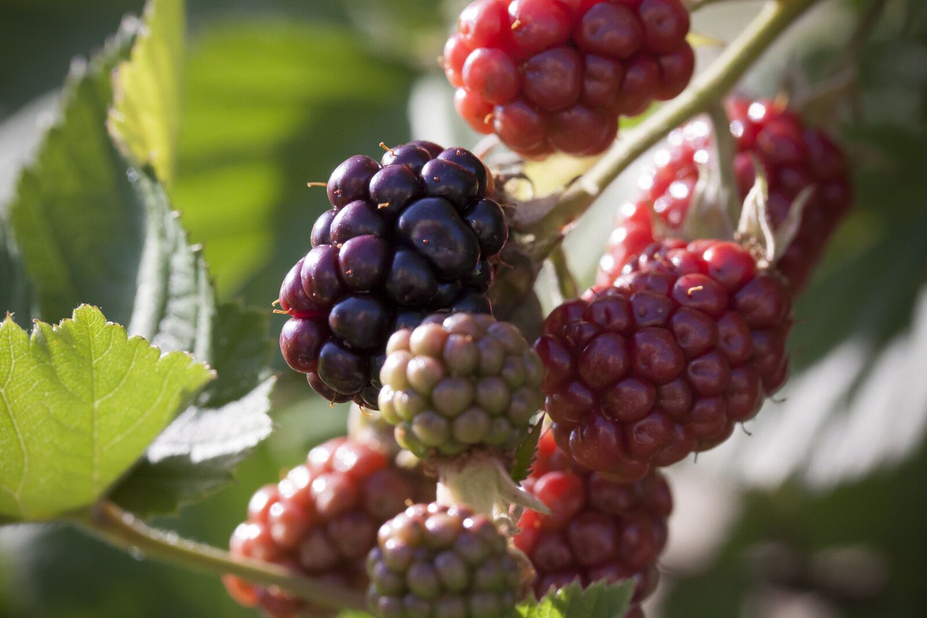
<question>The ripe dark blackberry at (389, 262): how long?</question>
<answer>Measured along its longest side, the ripe dark blackberry at (389, 262) is about 20 millimeters.</answer>
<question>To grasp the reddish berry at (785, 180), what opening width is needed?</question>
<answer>The span of the reddish berry at (785, 180) from edge to edge is 21 millimeters.</answer>
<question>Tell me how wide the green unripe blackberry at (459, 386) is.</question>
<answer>Edge to edge, the green unripe blackberry at (459, 386) spans 11 millimeters.</answer>
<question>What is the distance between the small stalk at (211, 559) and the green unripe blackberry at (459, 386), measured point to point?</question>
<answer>Straight-line distance, the small stalk at (211, 559) to the green unripe blackberry at (459, 386): 34 millimeters.</answer>
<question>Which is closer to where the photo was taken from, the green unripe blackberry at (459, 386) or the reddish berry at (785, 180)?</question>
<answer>Of the green unripe blackberry at (459, 386) and the reddish berry at (785, 180), the one in front from the camera's view is the green unripe blackberry.</answer>
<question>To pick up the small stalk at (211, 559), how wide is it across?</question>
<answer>The small stalk at (211, 559) measures 2 millimeters across.</answer>
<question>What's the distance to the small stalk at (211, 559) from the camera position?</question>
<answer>The small stalk at (211, 559) sits 121 millimeters from the camera.</answer>
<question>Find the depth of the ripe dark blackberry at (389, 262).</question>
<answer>Measured from the camera, the ripe dark blackberry at (389, 262) is 106 millimeters away.</answer>
